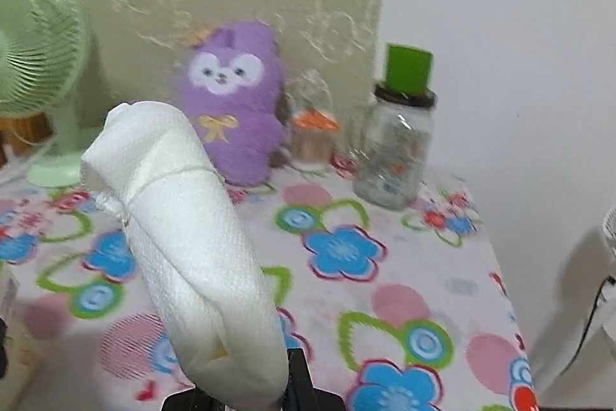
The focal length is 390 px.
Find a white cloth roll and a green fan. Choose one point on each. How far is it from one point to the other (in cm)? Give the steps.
White cloth roll: at (146, 171), depth ≈ 8.6 cm
Green fan: at (15, 21), depth ≈ 30.3 cm
Offset in the image plane ≈ 32.5 cm
Depth offset = 30.3 − 8.6 = 21.7 cm
Distance = √(offset in the image plane² + depth offset²) = √(32.5² + 21.7²) = 39.1 cm
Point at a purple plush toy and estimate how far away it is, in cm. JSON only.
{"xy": [231, 84], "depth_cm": 43.7}
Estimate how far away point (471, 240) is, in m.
0.403
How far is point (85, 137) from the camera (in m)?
0.554
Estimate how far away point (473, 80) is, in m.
0.445
